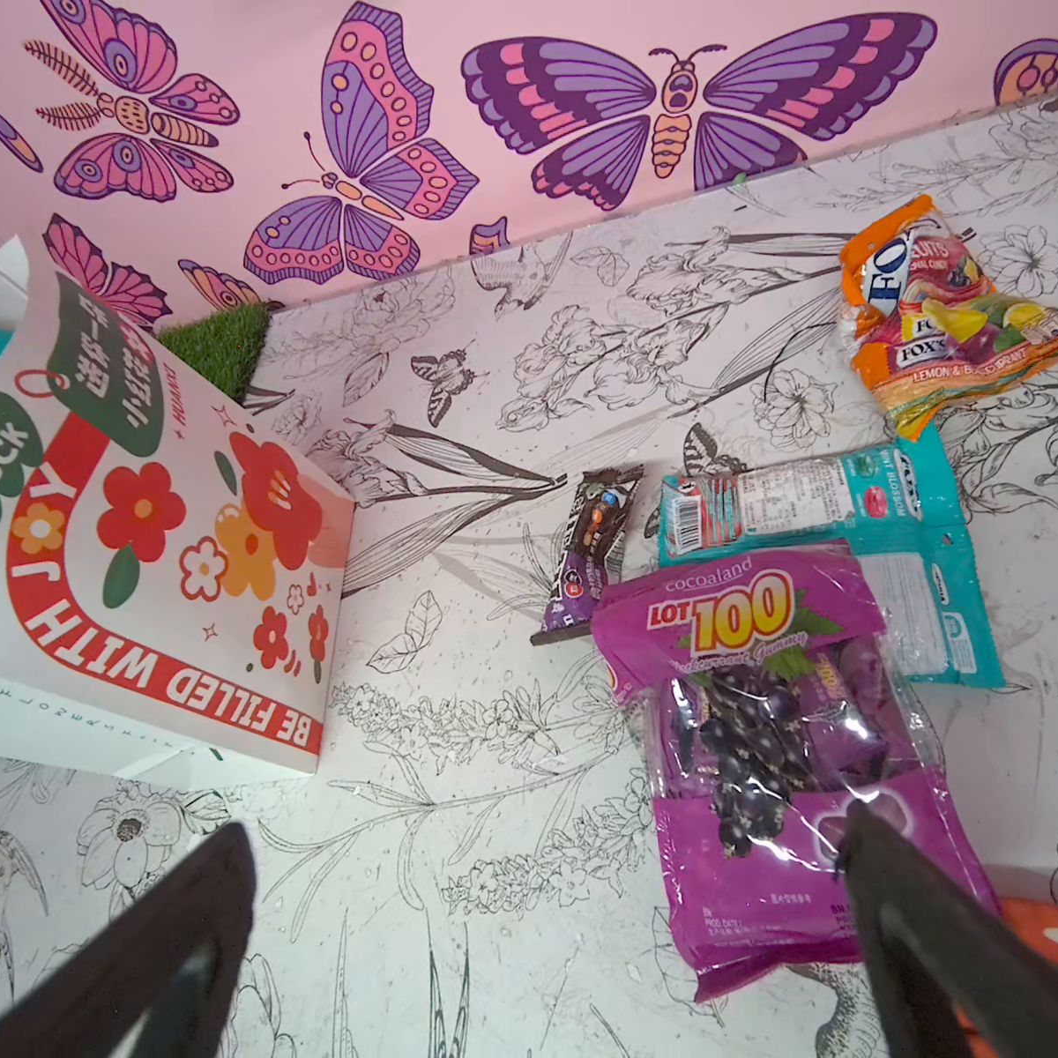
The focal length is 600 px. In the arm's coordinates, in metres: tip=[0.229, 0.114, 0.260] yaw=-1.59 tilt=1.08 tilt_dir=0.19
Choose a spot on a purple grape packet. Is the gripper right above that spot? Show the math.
Purple grape packet: pixel (771, 715)
Spot straight below the gripper: (723, 906)
Gap right in the picture ~ 0.034 m
Gap up in the picture ~ 0.062 m
Picture right, in the arm's axes = (cos(yaw), sin(yaw)) = (cos(-1.59), sin(-1.59)) = (-0.019, -1.000)
Picture up, in the arm's axes = (-sin(yaw), cos(yaw)) = (1.000, -0.019)
Move = gap right * picture right + gap up * picture up = 0.034 * (-0.019, -1.000) + 0.062 * (1.000, -0.019) = (0.061, -0.035) m
Target = tip + move = (0.229, 0.114) + (0.061, -0.035) = (0.290, 0.079) m
Length of the move = sqrt(0.061**2 + (-0.035)**2) = 0.070 m
Lined up (within 0.02 m)? 0.070 >= 0.02, so no
